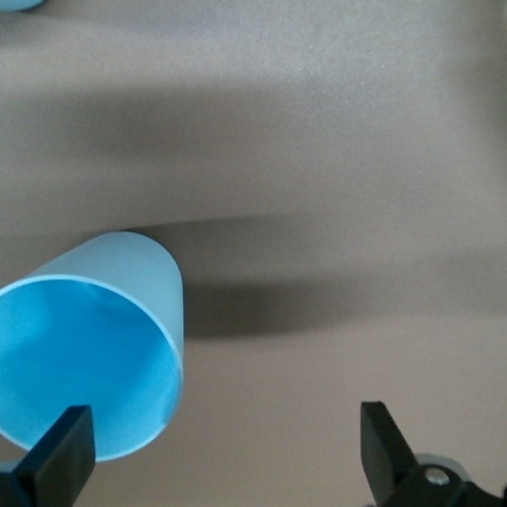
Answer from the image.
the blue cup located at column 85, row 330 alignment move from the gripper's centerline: Left by 7.5 cm / up by 0.9 cm
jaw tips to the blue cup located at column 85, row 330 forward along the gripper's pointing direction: 6.3 cm
